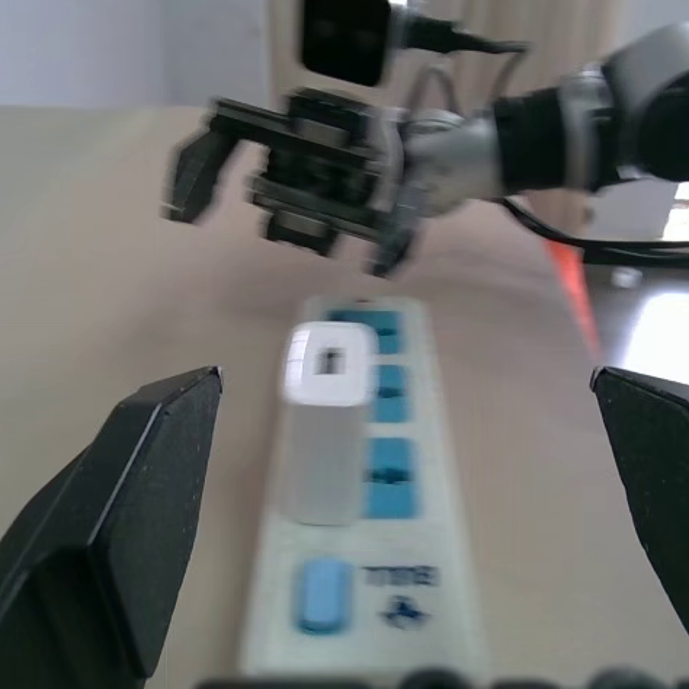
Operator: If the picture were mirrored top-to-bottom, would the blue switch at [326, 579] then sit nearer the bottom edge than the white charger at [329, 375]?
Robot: No.
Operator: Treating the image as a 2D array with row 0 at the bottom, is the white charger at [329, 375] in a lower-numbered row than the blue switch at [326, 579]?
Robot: No.
